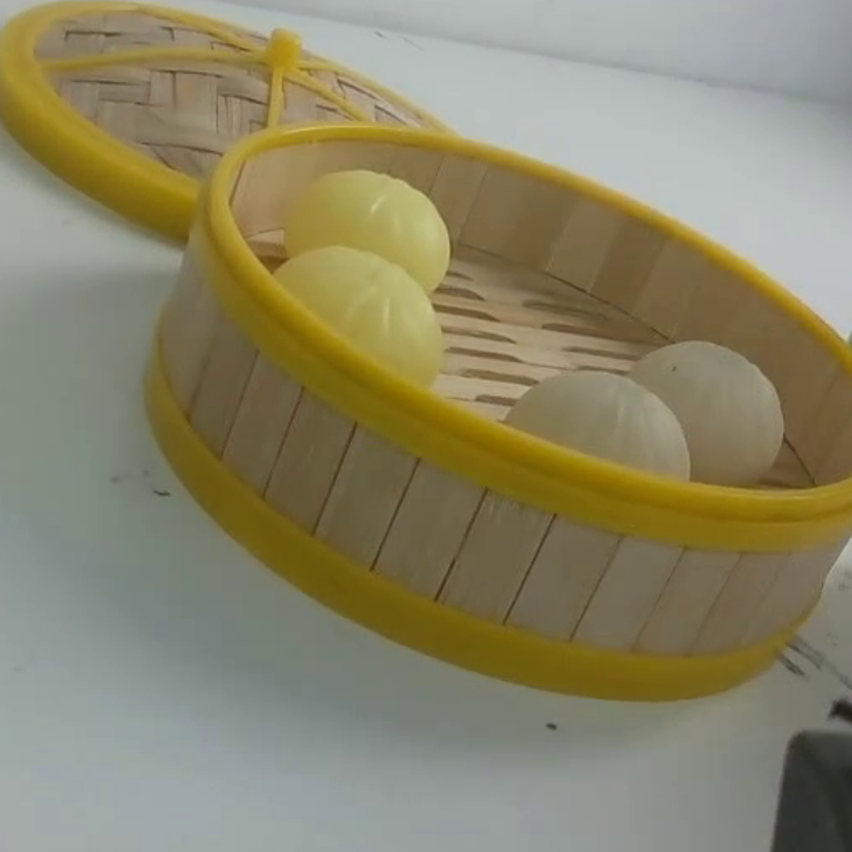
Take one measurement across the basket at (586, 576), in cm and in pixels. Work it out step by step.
Physical span ≈ 19.7 cm
Opposite edges: (177, 276), (834, 558)
Span in the image = sqrt((834 - 177)^2 + (558 - 276)^2) = 715 px
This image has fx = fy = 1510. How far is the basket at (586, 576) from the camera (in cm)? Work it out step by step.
Distance = focal length * physical span / span in the image = 1510 * 19.7 / 715 = 41.6 cm
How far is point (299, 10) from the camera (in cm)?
86.1
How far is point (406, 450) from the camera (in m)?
0.370
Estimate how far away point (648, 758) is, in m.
0.387
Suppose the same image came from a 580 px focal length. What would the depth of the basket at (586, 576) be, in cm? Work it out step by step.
Distance = focal length * physical span / span in the image = 580 * 19.7 / 715 = 16.0 cm
